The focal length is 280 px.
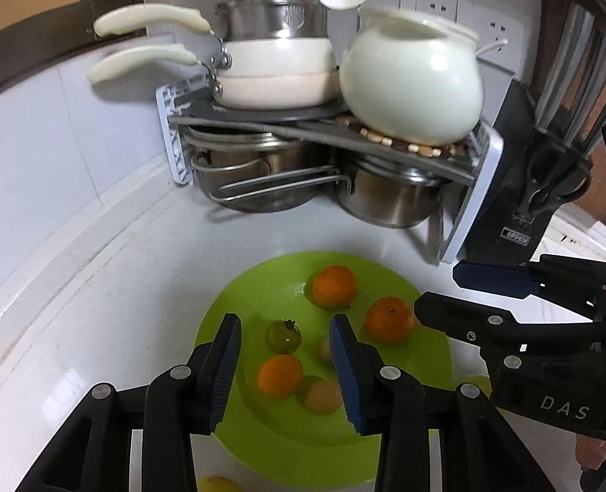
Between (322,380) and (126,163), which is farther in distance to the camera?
(126,163)

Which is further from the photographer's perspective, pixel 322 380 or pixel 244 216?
pixel 244 216

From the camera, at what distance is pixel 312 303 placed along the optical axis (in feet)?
0.840

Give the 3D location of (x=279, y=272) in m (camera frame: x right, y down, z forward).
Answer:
(-0.023, 0.026, 0.267)

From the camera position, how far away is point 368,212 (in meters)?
0.342

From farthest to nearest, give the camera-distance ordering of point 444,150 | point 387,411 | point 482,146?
point 444,150 > point 482,146 > point 387,411

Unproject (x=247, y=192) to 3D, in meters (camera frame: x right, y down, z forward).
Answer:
(-0.058, -0.056, 0.280)

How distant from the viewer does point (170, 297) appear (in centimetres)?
25.7

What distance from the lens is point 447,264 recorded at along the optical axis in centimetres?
30.8

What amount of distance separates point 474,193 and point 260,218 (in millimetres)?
255

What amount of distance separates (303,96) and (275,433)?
1.045ft

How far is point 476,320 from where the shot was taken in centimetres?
9.9

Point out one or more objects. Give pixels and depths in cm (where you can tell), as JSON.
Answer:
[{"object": "small green tomato", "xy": [283, 336], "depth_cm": 20.7}, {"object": "white kettle", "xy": [411, 82], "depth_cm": 18.6}, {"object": "corner rack", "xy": [467, 198], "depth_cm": 23.0}, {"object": "black knife block", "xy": [526, 171]}, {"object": "lime-green plate", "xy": [243, 301], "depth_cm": 24.3}]

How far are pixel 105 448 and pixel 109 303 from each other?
0.260m

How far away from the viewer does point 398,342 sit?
0.698 feet

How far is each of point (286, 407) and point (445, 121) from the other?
0.272 m

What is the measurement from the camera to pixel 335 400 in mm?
175

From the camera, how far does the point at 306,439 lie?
0.165 meters
